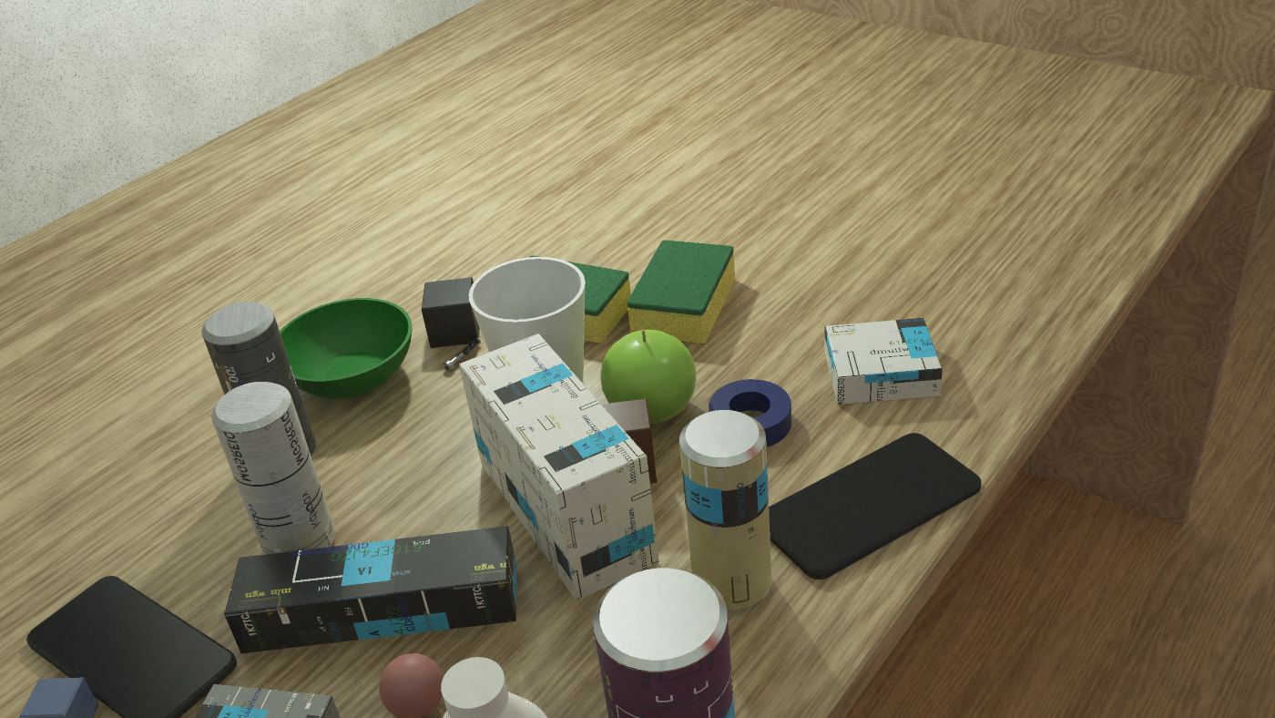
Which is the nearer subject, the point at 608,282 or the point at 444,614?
the point at 444,614

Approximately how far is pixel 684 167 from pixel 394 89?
1.476 feet

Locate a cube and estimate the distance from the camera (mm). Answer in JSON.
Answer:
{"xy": [449, 312], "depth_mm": 1066}

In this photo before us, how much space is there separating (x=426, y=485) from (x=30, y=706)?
30.4cm

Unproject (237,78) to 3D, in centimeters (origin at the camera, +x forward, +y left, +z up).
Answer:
(148.6, 48.4, 33.9)

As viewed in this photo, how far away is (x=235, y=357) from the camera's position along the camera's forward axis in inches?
35.25

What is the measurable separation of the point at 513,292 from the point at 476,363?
12.8 cm

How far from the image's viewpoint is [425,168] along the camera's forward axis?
1371 millimetres

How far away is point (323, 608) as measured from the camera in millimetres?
801

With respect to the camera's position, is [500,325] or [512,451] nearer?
[512,451]

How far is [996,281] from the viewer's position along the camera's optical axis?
1.090 meters

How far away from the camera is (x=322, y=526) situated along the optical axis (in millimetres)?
878

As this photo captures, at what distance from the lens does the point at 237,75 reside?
1.485 metres

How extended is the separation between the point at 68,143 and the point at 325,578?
2.519ft

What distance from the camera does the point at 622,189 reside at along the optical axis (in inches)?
50.71

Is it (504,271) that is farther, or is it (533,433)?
(504,271)

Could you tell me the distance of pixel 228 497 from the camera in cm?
95.2

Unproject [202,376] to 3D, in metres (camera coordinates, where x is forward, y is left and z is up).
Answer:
(1.086, 0.384, -0.016)
